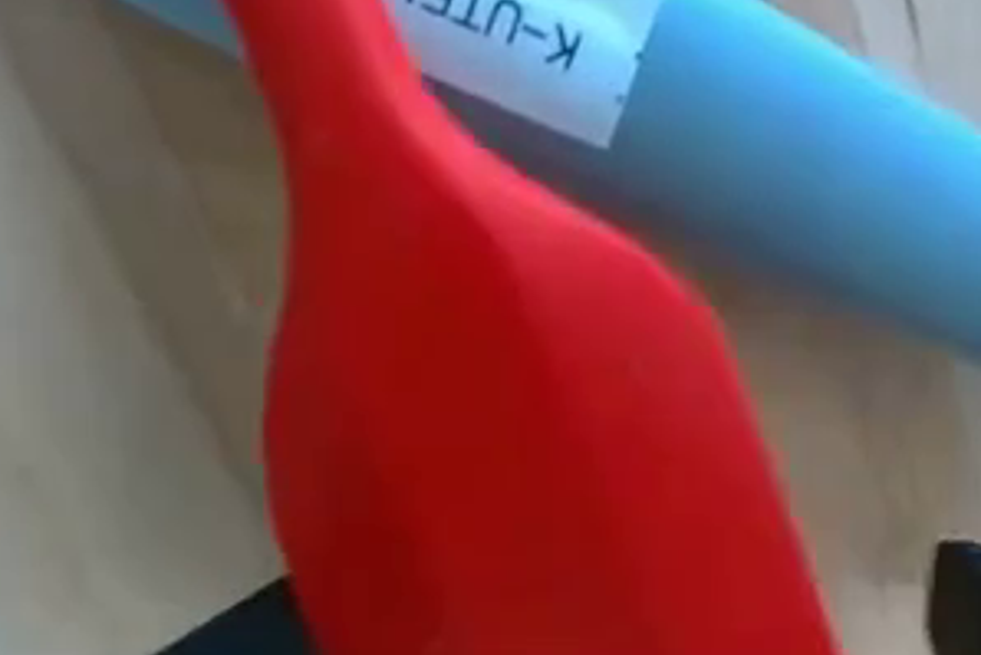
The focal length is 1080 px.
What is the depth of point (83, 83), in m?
0.089
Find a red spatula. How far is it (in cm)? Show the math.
Pixel: (554, 587)
Edge pixels: (268, 434), (683, 287)
Apparent size = sqrt((683 - 268)**2 + (434 - 287)**2) = 440 px
True size ~ 3.0 cm
Distance = focal length * true size / apparent size = 1080 * 3.0 / 440 = 7.4 cm
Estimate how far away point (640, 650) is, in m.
0.074
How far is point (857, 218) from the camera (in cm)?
8.5
